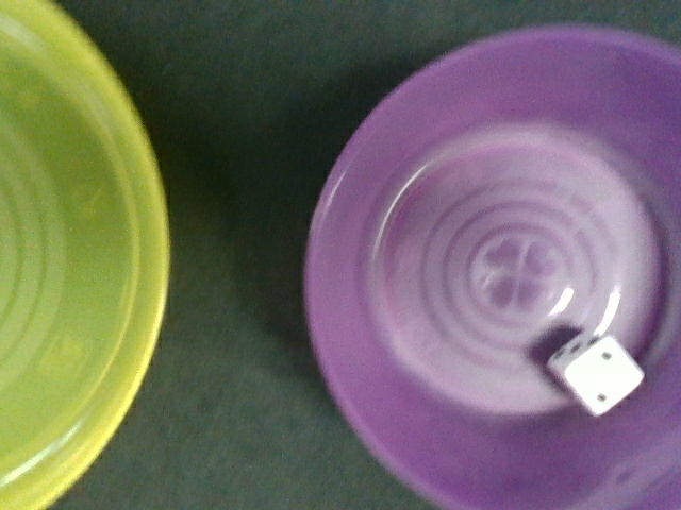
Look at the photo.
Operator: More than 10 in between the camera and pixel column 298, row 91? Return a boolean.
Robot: false
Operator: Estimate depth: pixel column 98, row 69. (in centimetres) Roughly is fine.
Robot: 18
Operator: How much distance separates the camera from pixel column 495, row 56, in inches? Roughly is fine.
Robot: 6
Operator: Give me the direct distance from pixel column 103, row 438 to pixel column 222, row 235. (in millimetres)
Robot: 66
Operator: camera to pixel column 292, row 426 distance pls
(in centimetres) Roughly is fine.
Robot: 20
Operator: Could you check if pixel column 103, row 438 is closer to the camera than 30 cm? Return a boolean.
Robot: true
